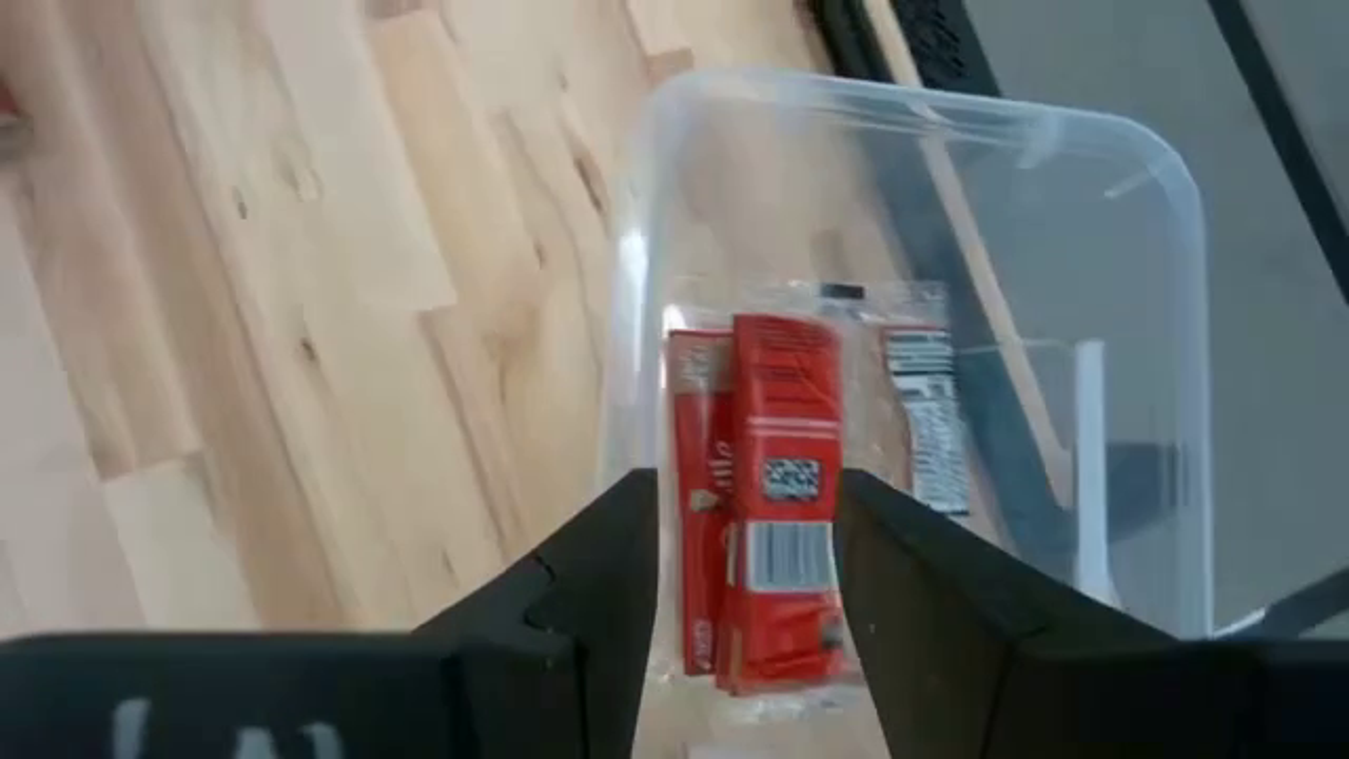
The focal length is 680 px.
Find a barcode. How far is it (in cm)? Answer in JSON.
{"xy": [789, 557], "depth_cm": 27.5}
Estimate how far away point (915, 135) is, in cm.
21.5
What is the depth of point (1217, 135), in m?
1.287
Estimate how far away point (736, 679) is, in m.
0.271
